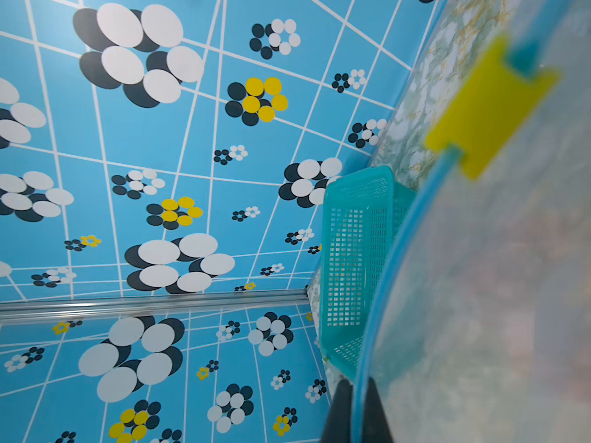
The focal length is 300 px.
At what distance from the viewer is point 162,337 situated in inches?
34.92

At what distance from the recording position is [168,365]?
84.7 centimetres

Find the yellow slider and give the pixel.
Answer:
[491,103]

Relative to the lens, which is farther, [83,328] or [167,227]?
[83,328]

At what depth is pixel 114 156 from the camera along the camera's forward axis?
24.56 inches

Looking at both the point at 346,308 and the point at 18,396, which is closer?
the point at 346,308

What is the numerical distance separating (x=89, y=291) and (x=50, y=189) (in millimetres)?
311

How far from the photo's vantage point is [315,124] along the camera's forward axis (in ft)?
2.15

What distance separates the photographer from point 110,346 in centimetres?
84.5

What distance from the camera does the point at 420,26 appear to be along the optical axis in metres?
0.55

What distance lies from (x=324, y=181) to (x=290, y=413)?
1.998 feet

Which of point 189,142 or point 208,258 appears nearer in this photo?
point 189,142

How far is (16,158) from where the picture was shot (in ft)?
1.98

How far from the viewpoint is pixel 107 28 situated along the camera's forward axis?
0.49 meters

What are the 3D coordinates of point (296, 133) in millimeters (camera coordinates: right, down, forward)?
(9, -179, 659)

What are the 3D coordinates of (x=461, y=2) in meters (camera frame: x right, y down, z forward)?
(0.273, -0.337, 0.459)

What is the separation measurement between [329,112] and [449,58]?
25.1 cm

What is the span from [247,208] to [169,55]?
342 millimetres
